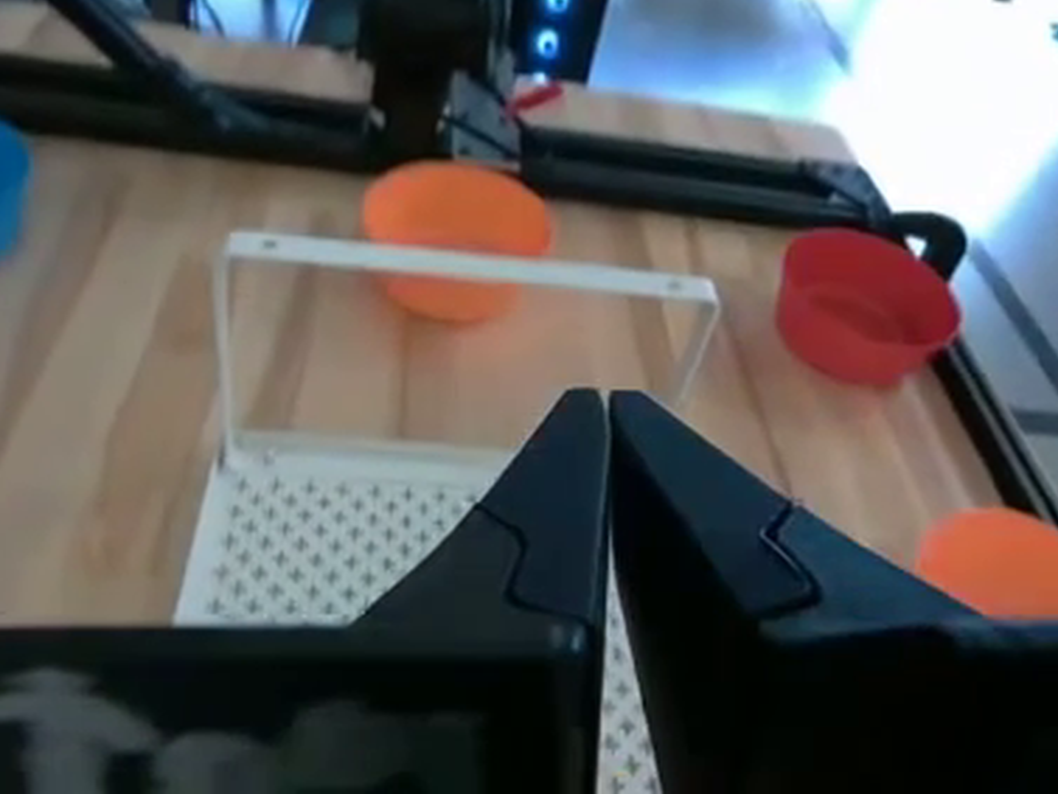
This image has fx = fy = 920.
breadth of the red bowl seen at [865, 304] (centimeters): 12.0
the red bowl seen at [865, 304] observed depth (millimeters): 639
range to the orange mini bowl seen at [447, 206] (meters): 0.594
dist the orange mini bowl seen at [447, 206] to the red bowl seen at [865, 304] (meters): 0.298
